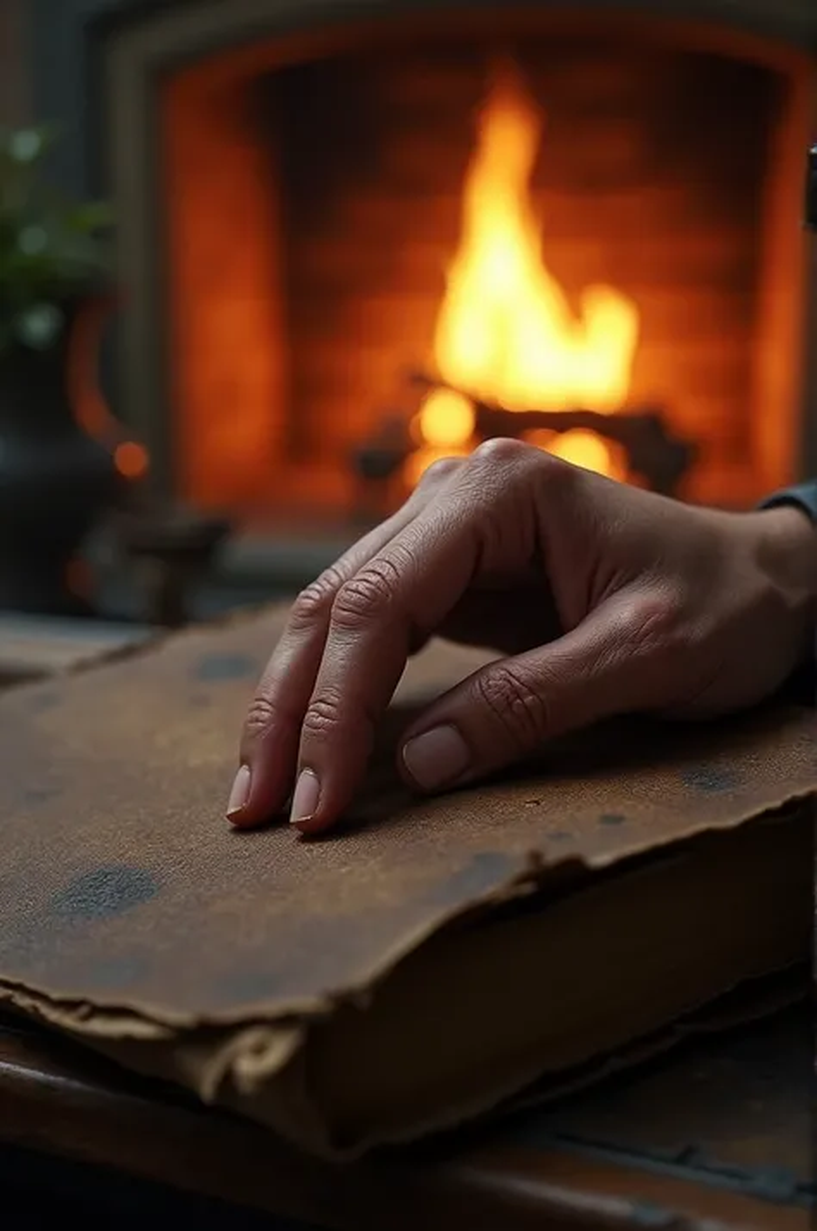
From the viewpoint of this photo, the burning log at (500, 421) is 284 cm away.
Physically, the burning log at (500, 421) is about 38 cm in length.
